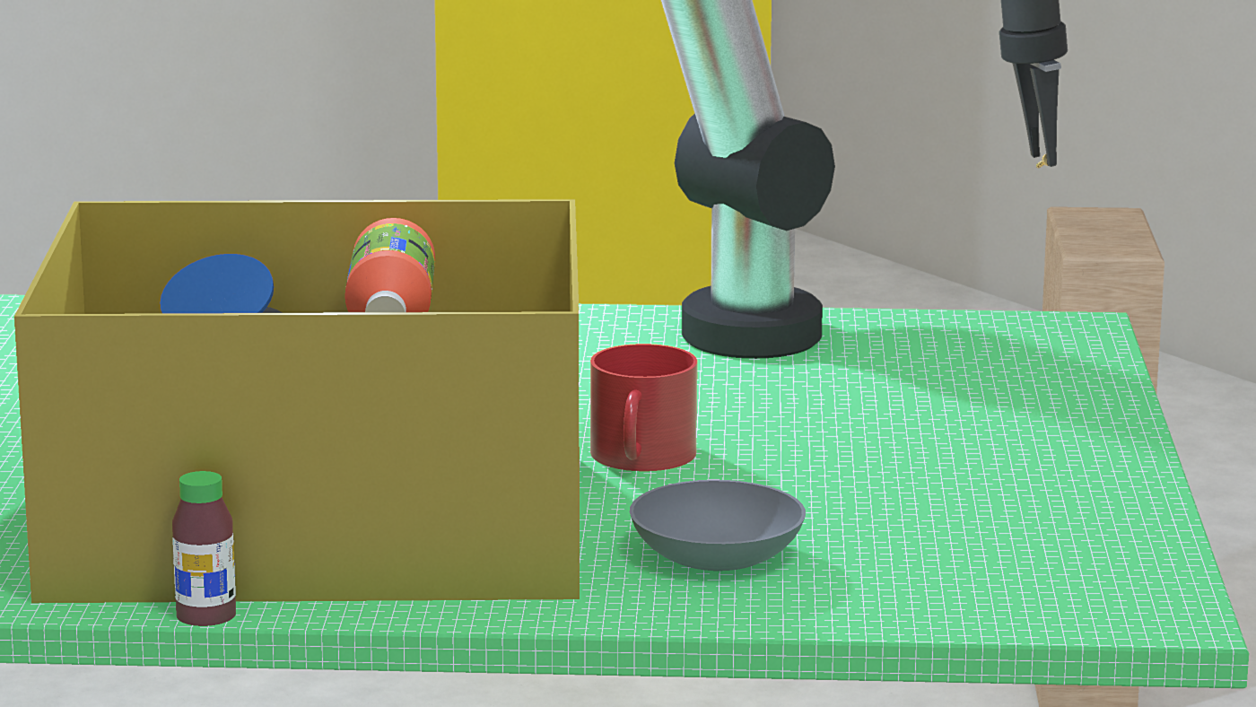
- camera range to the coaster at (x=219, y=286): 2.5 m.
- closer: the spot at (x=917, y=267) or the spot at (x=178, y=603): The spot at (x=178, y=603).
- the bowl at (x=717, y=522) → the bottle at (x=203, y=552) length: 0.4 m.
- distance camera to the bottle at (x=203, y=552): 2.2 m.
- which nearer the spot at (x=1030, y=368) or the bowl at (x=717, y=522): The bowl at (x=717, y=522).
